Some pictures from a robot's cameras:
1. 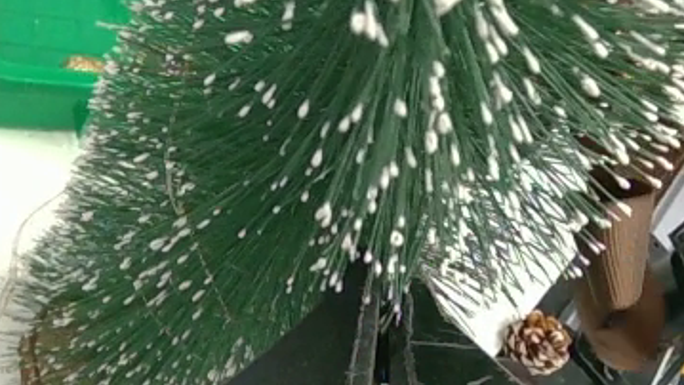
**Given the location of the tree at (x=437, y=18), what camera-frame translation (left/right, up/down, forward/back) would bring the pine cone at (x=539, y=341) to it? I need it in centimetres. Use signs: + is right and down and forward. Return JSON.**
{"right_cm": -10.5, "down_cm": -13.8, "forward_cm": -41.6}

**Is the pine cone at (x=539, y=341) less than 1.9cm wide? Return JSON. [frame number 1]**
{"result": false}

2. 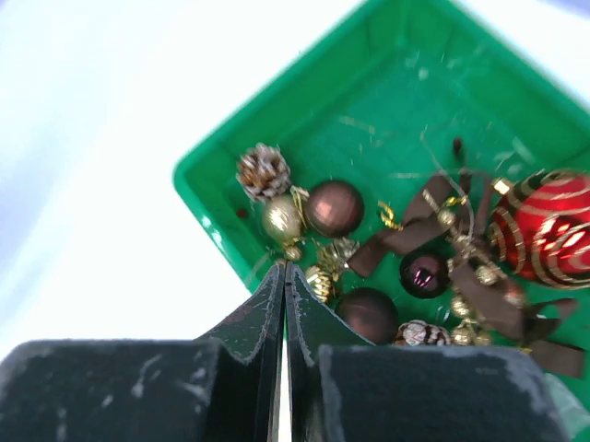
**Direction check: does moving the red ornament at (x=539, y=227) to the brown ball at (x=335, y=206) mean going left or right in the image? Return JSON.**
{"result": "left"}

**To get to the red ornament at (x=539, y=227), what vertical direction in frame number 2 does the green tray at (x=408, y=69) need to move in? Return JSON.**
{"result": "down"}

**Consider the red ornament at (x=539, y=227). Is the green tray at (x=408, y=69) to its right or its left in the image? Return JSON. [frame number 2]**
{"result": "left"}

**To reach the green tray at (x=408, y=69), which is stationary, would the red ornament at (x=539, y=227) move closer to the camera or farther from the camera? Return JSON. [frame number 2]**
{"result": "farther"}

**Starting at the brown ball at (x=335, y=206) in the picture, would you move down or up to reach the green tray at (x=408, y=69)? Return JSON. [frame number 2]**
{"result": "up"}

